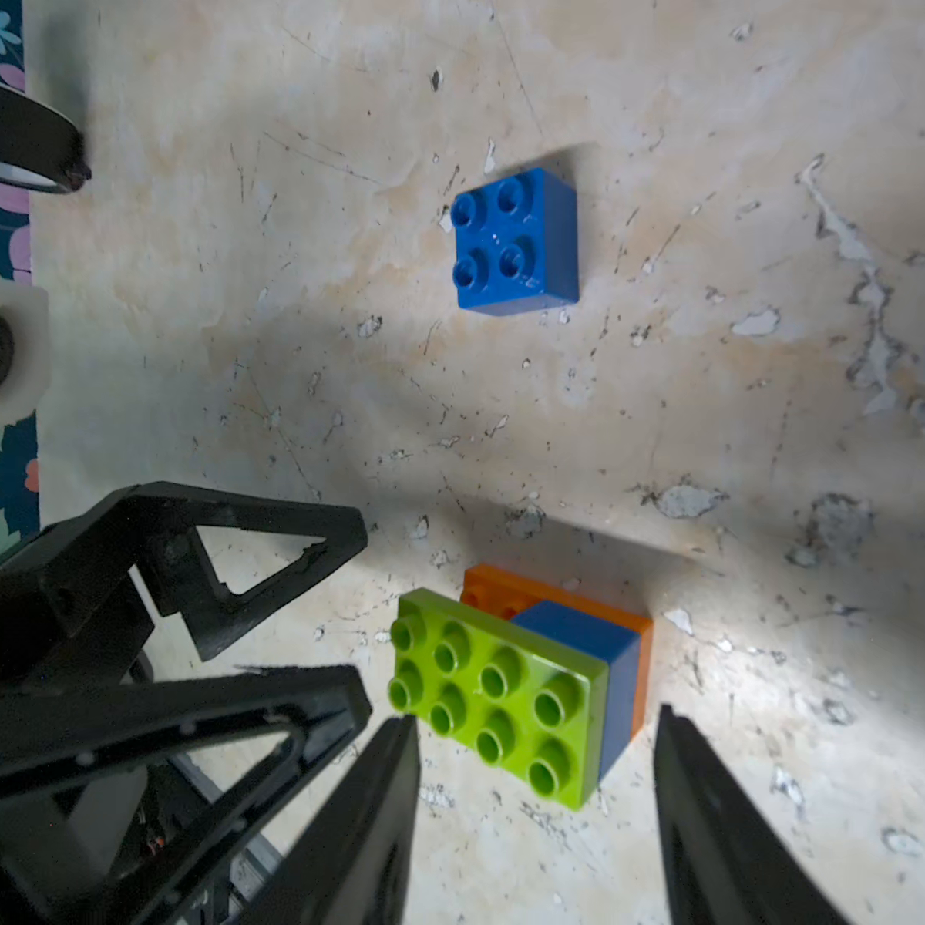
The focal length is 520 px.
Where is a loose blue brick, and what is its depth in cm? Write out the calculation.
Location: (518, 240)
Opposite edges: (455, 245), (577, 239)
Size in the image = √((577 − 455)² + (245 − 239)²) = 122 px
True size ≈ 3.4 cm
Distance from the camera = focal length × true size / size in the image = 520 × 3.4 / 122 = 14.5 cm
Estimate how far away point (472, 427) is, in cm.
17.7
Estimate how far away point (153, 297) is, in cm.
30.6
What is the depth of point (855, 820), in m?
0.122
